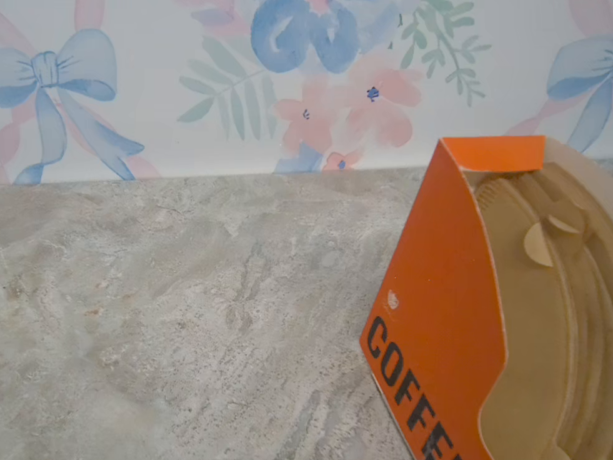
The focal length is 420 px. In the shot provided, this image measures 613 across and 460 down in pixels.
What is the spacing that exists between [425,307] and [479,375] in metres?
0.04

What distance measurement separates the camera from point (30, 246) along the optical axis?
0.32 meters

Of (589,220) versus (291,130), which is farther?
(291,130)

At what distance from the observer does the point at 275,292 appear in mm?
300

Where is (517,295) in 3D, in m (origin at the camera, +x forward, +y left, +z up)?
(0.205, -0.087, -0.028)

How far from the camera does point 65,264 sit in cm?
30.6

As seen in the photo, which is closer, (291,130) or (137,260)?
(137,260)

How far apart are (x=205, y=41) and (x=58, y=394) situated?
13.50 inches

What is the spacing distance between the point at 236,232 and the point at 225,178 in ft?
0.33

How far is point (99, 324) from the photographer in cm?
25.5

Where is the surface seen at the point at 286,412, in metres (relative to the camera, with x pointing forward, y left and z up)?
(0.218, 0.011, -0.091)

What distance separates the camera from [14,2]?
375 millimetres

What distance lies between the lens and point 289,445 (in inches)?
7.96

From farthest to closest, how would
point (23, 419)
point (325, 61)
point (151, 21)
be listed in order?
point (325, 61) → point (151, 21) → point (23, 419)

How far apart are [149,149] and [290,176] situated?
0.16 metres

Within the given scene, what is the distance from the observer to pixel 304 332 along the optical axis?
0.27m

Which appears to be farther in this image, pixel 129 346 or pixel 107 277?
pixel 107 277

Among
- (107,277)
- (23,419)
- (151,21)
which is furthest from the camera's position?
(151,21)

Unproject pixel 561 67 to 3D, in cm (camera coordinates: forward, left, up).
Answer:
(51.2, -23.9, 14.3)

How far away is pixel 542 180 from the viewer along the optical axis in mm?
218

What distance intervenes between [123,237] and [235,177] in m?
0.14

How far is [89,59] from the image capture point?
41.1 centimetres

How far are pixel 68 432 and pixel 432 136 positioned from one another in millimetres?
456
